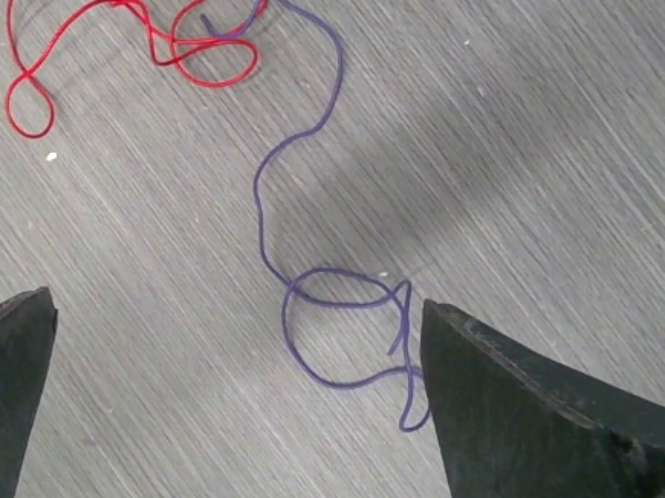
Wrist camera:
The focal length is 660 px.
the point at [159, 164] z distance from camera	0.314 m
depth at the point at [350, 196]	0.308 m
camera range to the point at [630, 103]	0.292 m
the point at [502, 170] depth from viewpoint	0.300 m
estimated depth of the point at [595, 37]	0.289 m
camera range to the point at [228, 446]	0.331 m
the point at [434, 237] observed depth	0.307 m
